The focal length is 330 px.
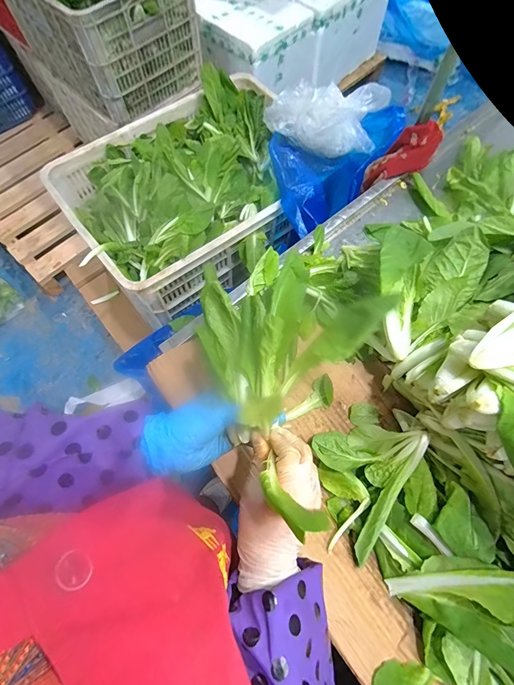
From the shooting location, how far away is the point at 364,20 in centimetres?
140.3

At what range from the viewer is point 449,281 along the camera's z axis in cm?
42.8

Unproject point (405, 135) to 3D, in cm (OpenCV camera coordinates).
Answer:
(24.8, -34.6, 55.1)

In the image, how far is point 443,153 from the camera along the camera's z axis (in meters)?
0.619

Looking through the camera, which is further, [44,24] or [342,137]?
[44,24]

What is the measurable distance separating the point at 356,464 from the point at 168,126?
0.877m

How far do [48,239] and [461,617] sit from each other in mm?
1583

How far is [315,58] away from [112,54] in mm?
872

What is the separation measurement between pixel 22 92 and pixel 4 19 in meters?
0.262

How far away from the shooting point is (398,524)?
37.7cm

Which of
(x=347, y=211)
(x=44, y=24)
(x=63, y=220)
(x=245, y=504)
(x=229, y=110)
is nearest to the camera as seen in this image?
(x=245, y=504)

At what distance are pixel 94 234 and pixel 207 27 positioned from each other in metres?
1.160

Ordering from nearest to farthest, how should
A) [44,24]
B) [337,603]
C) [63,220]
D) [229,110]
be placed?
[337,603]
[229,110]
[44,24]
[63,220]

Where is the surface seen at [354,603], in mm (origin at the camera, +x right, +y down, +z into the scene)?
(103, 276, 349)

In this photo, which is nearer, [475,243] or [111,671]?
[111,671]

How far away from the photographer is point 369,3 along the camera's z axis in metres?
1.357

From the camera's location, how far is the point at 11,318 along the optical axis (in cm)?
132.2

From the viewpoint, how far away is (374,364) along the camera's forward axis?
1.557 feet

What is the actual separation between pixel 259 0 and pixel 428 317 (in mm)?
1561

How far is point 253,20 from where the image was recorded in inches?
48.56

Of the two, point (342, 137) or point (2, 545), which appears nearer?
point (2, 545)

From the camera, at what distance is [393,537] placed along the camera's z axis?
0.378 meters

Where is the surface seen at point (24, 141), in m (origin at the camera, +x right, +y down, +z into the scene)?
(-1.055, -0.912, 1.501)
